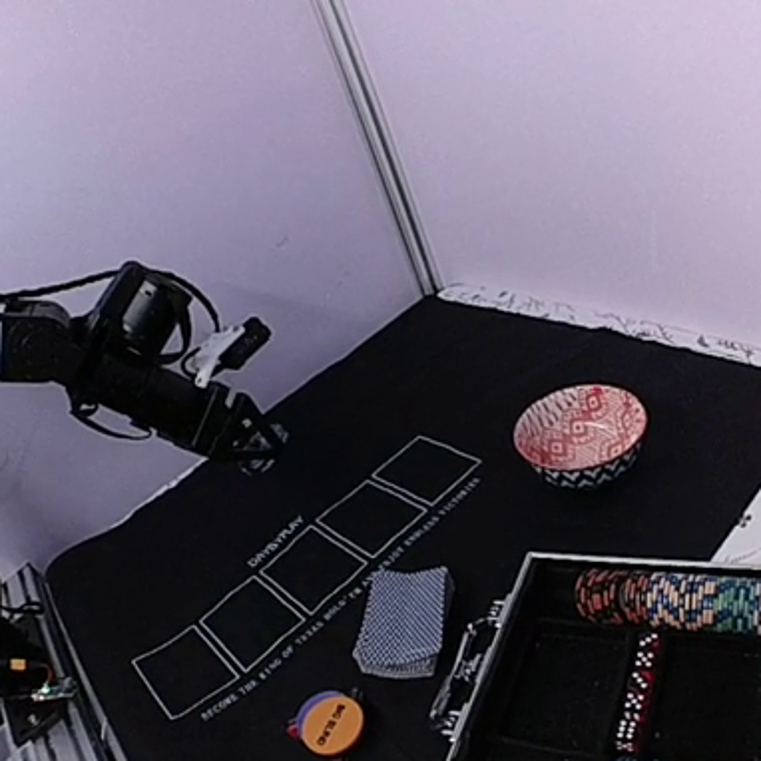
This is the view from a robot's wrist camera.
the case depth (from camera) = 444 mm
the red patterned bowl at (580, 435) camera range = 627 mm
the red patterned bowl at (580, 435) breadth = 114 mm
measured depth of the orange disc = 457 mm
